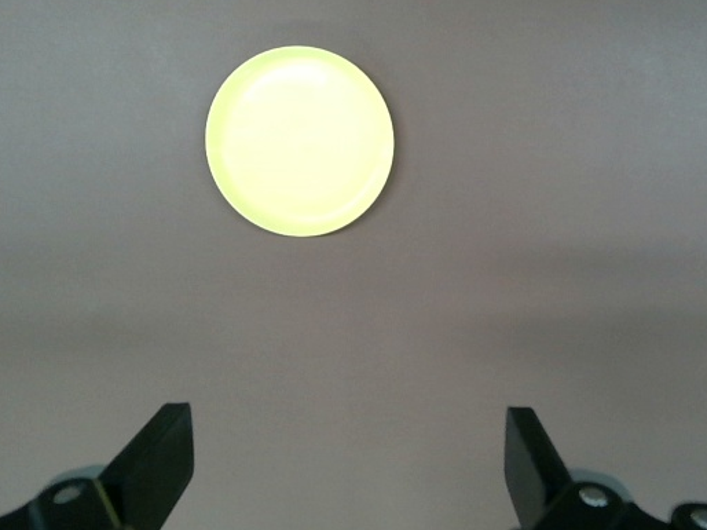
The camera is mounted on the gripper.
**Question:** How much up or down, in tool terms, separates the jaws' aim from the yellow plate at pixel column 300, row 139, in mm? Answer in JSON. Positive means up.
**Answer:** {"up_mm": 103}

**Question:** Tell me how much farther the gripper must advance to line up with the yellow plate. In mm, please. Answer in JSON.
**Answer:** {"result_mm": 386}

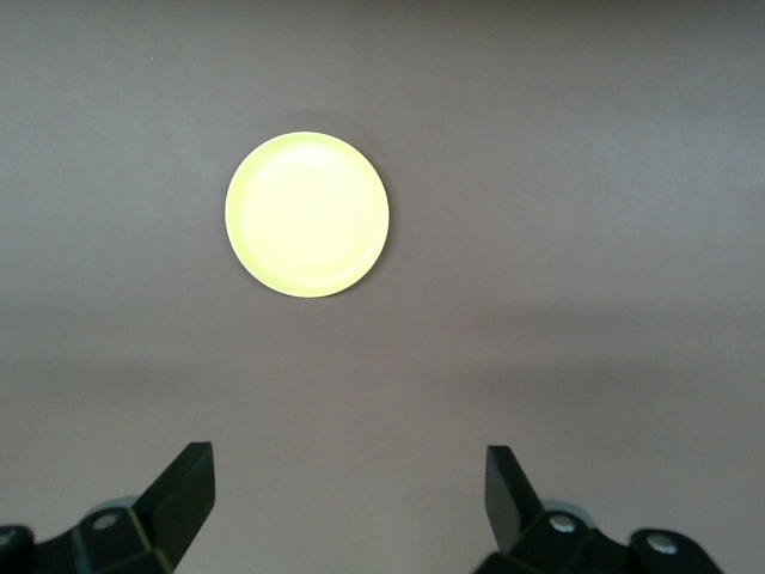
**Question:** How much up or down, in tool terms, separates the jaws' aim from the yellow plate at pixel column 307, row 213, in mm? Answer in JSON. Use signs: + is up.
**Answer:** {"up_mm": 103}

**Question:** Tell me how much farther the gripper must advance to line up with the yellow plate. In mm, please. Answer in JSON.
**Answer:** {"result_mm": 386}

